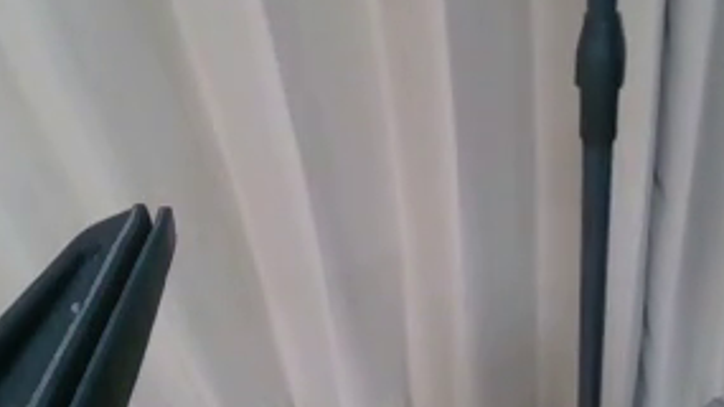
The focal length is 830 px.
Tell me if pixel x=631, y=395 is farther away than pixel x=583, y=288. yes
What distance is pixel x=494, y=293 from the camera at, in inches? 41.0 inches
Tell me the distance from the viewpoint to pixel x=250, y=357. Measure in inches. 46.5 inches
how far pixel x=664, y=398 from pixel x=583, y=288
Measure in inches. 21.2 inches
